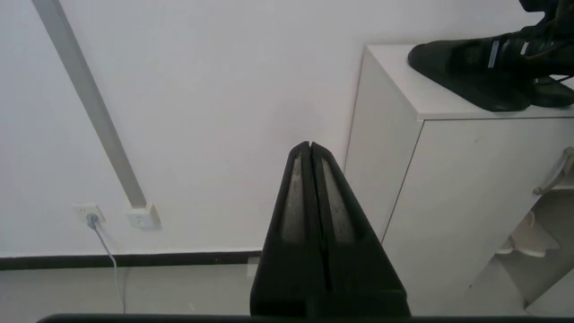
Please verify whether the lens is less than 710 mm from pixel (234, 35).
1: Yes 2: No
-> 1
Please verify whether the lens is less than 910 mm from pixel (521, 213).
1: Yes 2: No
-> 1
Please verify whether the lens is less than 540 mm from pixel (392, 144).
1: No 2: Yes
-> 2
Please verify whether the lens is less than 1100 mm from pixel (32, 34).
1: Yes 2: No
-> 1
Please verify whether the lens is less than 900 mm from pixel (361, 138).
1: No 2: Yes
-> 2
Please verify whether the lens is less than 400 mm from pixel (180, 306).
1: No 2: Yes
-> 1
